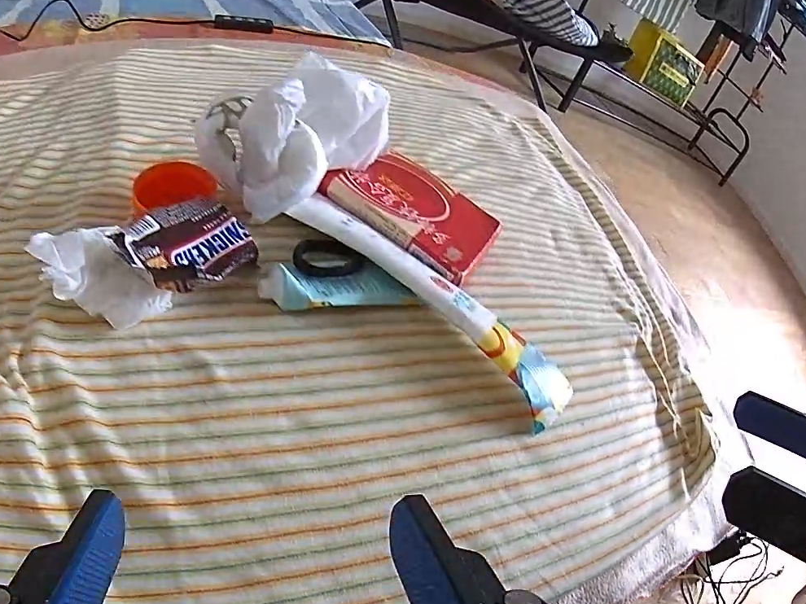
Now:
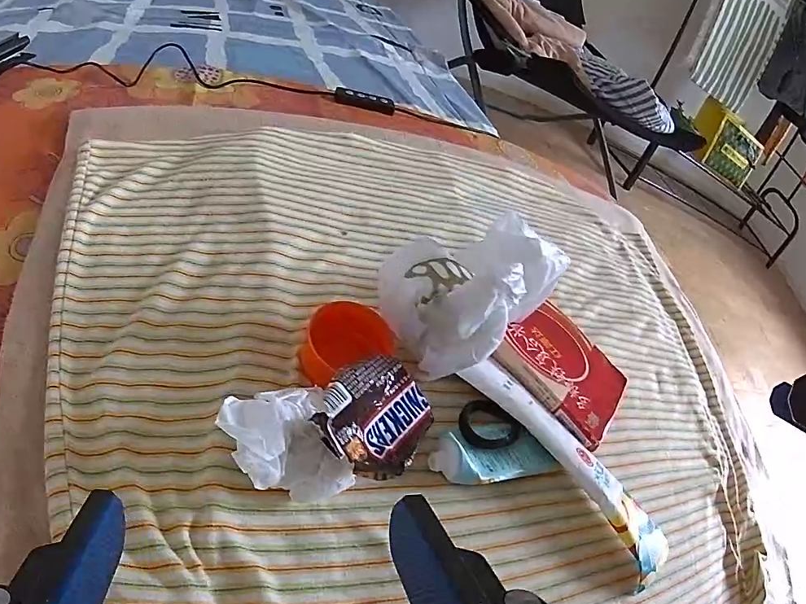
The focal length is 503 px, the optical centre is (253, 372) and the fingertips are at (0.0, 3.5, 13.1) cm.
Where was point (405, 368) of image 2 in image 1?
[225, 207]
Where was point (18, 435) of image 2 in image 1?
out of view
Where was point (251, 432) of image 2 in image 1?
[54, 252]
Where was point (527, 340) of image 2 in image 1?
[372, 185]
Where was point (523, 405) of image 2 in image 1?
[363, 238]
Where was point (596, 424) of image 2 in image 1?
[458, 258]
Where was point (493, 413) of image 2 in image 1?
[334, 252]
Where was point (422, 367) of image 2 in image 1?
[244, 207]
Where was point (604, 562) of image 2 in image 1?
[483, 395]
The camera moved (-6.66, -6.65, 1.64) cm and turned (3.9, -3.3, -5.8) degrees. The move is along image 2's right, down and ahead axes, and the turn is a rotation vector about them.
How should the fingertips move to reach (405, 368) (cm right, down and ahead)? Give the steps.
Match in image 1: (225, 207)
Lens distortion: small
With the camera's turn undone = (225, 207) rotated by (-3.9, 3.3, 5.8) degrees = (269, 244)
Shift in x = 269 - 405 = -136 px
Pixels from centre = 269 - 253 = 16 px
Depth = (focal length * move right - pixels from centre * move ahead) / shift = (503 * (-6.66) - 16 * 1.64) / (-136) = (-3349.98 - 26.24) / (-136) = -3376.22 / (-136) = 24.8 cm
Right of the camera ~ 7.8 cm
Down from the camera ~ -0.2 cm
Offset = (right, down, depth) - fingertips = (7.8, -0.2, 24.8) - (0.0, 3.5, 13.1) = (7.8, -3.7, 11.7) cm
Between the fingers? no
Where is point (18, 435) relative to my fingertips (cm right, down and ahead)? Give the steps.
Match in image 1: out of view, so can't triangulate
Depth by eye ~ 21.3 cm
Right of the camera ~ -10.8 cm
Down from the camera ~ 2.9 cm
Offset = (right, down, depth) - fingertips = (-10.8, 2.9, 21.3) - (0.0, 3.5, 13.1) = (-10.8, -0.6, 8.2) cm
Between the fingers? no
